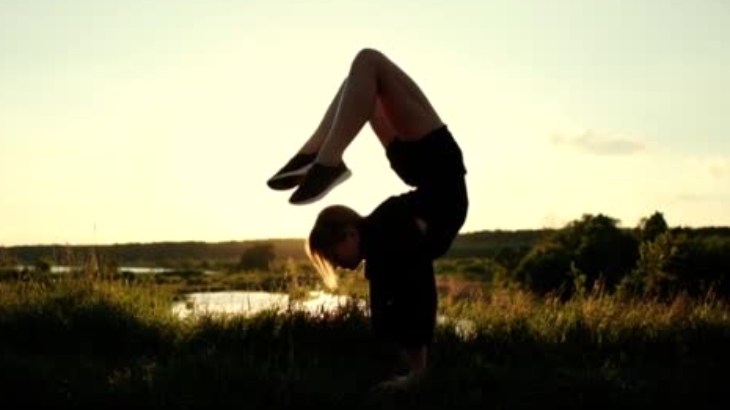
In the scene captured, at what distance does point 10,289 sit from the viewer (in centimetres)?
752

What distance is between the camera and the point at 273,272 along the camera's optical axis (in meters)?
8.09

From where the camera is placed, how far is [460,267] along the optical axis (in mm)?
58908

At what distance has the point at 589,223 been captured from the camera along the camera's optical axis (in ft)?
112

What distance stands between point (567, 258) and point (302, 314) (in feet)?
94.9

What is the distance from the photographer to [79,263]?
834cm

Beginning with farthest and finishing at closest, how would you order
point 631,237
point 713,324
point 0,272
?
1. point 631,237
2. point 0,272
3. point 713,324

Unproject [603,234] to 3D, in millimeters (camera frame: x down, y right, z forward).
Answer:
(1338, 10723, 32782)

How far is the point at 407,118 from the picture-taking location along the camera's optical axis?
15.0 ft

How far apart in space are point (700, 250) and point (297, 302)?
25.9 metres

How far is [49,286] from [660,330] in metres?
6.29

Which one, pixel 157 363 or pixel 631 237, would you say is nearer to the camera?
pixel 157 363

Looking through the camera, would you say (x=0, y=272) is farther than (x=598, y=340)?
Yes

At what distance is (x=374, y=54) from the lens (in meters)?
4.45

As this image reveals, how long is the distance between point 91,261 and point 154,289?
3.08ft

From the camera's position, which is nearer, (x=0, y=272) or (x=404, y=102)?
(x=404, y=102)

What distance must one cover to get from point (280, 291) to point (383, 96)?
3475mm

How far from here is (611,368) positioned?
5185mm

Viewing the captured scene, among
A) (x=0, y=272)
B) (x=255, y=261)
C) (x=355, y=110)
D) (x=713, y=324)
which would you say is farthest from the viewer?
(x=255, y=261)

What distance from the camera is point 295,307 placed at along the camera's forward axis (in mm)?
6626

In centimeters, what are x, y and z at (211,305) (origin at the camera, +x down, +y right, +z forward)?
(97, -149, 686)

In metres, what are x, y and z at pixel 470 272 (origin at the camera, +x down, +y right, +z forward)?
(4.81, 7.47, 51.47)

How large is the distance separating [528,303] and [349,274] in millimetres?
2191
